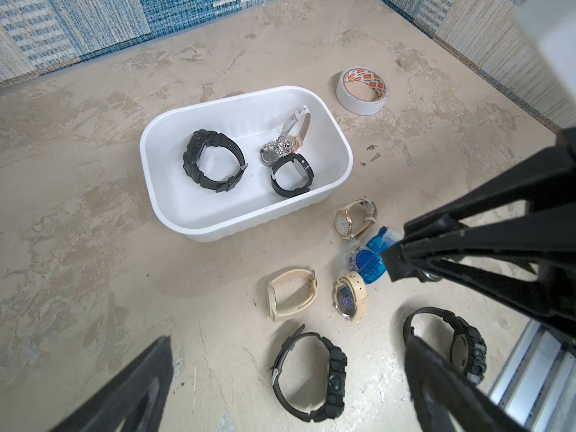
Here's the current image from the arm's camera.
Should the gripper translate right or left in the image frame to increase separation from the black watch @ (468, 347)?
=> left
Tell me whether the black-strapped watch @ (331, 408) has to head closer to the camera or farther from the camera to reach the white storage box @ (197, 212).
=> farther
The white storage box @ (197, 212): which way does the black watch @ (468, 347) have to move to get there, right or left?
=> left
which direction does the black watch @ (468, 347) need to be dragged to reach the black-strapped watch @ (331, 408), right or left?
=> left
